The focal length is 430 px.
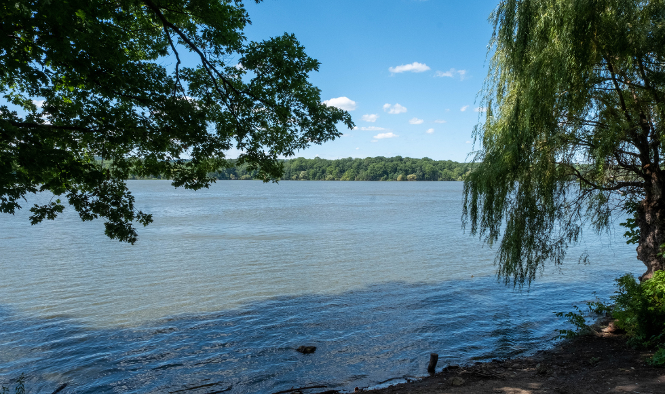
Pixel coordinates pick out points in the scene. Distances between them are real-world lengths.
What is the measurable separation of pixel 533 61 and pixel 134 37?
910 centimetres

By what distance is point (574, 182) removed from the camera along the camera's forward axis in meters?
10.7

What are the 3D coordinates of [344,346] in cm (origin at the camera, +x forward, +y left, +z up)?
(1116, -31, -390)

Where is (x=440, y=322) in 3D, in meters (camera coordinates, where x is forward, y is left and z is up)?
(12.98, -3.28, -3.81)

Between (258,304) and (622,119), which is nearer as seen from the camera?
(622,119)

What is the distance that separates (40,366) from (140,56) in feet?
25.0

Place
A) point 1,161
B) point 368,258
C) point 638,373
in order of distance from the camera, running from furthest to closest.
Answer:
point 368,258, point 638,373, point 1,161

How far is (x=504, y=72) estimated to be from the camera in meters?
11.7

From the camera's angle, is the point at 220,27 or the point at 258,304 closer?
the point at 220,27

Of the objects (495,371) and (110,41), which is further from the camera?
(495,371)

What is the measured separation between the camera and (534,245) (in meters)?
11.1

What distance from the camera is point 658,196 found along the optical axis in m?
9.97

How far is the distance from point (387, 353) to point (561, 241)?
215 inches

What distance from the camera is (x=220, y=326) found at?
12.8 metres

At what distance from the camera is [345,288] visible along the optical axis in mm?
17234

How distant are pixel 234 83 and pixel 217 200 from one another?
64927 mm

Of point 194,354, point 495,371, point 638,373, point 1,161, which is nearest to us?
point 1,161

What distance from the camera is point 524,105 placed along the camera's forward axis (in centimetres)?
1047

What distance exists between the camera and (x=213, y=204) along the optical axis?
61.8 meters

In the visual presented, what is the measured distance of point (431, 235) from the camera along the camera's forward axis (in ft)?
104

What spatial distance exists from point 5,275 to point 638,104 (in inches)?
954

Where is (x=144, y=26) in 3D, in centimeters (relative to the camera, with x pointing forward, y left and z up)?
(945, 417, 377)

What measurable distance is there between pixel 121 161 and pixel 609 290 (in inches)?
684
